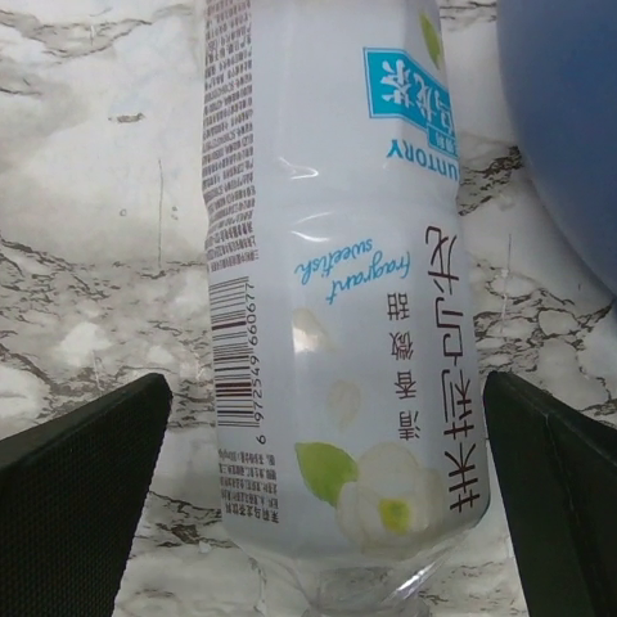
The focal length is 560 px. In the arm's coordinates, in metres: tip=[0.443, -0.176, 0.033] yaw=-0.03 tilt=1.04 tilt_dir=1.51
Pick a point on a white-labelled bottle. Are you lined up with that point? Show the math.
White-labelled bottle: at (342, 257)
Going straight down, the gripper lands at: (324, 384)
Offset right in the image ≈ 0.002 m
Offset up in the image ≈ 0.023 m
Image right, in the arm's axes = (cos(yaw), sin(yaw)) = (cos(-0.03), sin(-0.03)) = (1.000, -0.030)
Image up, in the arm's axes = (-sin(yaw), cos(yaw)) = (0.030, 1.000)
Move = offset right · image right + offset up · image up = 0.002 · (1.000, -0.030) + 0.023 · (0.030, 1.000) = (0.003, 0.023) m
New position = tip + move = (0.443, -0.176) + (0.003, 0.023) = (0.446, -0.153) m
Distance to move = √(0.003² + 0.023²) = 0.023 m
Lined up (within 0.02 m)? 0.023 ≥ 0.02, so no
